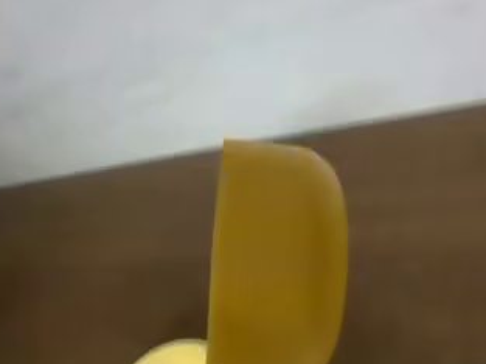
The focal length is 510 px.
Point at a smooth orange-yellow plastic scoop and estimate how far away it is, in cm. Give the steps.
Position in the image: (280, 229)
Opposite edges: (212, 277), (345, 284)
Size in the image = √((345 - 212)² + (284 - 277)²) = 133 px
Physical size ≈ 2.8 cm
Distance from the camera = focal length · physical size / size in the image = 510 · 2.8 / 133 = 10.7 cm
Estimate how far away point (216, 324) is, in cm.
9.8
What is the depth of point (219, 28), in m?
0.455
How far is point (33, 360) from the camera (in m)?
0.556
